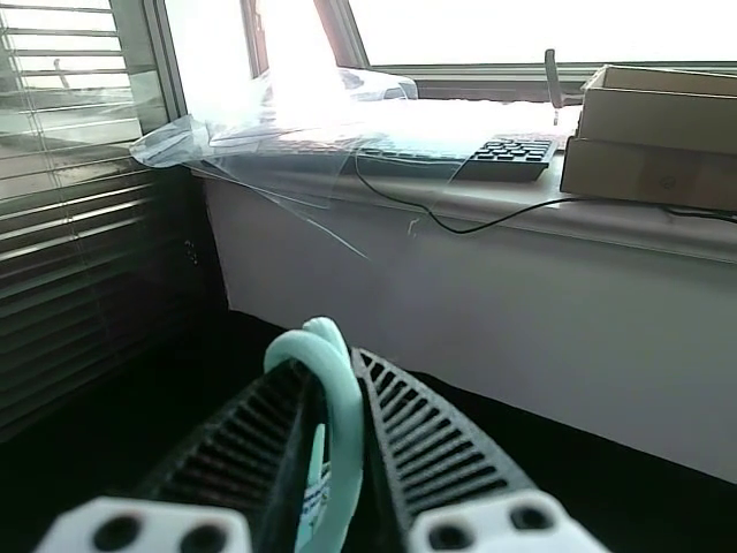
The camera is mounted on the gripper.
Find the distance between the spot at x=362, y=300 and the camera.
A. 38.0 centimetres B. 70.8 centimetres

B

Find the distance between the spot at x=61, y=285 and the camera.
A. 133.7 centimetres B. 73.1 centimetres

B

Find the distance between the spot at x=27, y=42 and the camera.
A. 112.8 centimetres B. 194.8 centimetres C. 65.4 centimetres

C

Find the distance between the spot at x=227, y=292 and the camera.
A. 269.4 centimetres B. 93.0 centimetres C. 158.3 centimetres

B

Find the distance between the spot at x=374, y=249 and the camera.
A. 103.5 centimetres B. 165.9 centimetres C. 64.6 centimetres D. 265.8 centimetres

C

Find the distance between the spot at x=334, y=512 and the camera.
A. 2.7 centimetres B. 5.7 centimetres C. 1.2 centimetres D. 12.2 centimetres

D

